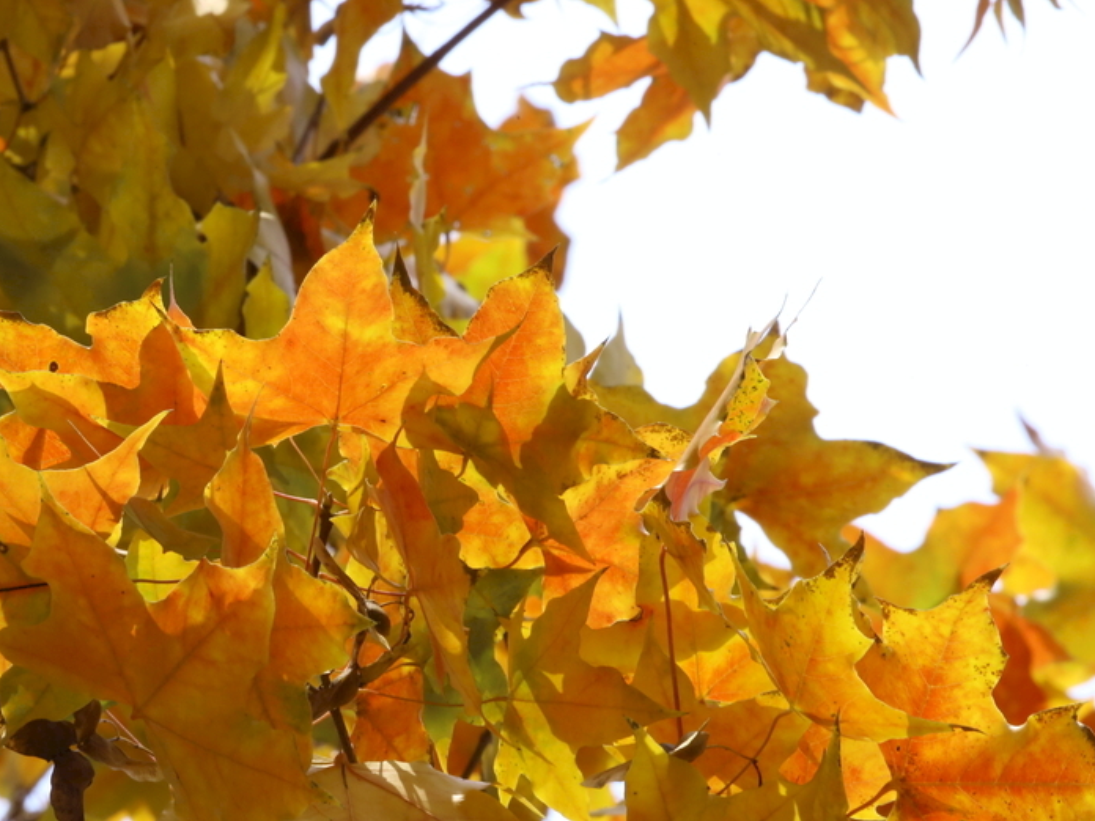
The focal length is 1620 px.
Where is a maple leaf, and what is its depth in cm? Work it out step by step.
Position in the image: (172, 670)
Edges: (40, 516), (298, 809)
Span in pixels = √((298 - 40)² + (809 - 516)²) = 390 px
Actual span ≈ 8.2 cm
Depth = focal length × actual span / span in pixels = 1620 × 8.2 / 390 = 34.1 cm
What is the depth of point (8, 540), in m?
0.345
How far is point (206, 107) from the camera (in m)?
0.547
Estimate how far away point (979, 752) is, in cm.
37.7
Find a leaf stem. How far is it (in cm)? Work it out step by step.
Position in the image: (669, 642)
Edges: (659, 541), (682, 740)
Span in pixels = √((682 - 659)² + (740 - 541)²) = 200 px
Actual span ≈ 4.7 cm
Depth = focal length × actual span / span in pixels = 1620 × 4.7 / 200 = 38.1 cm
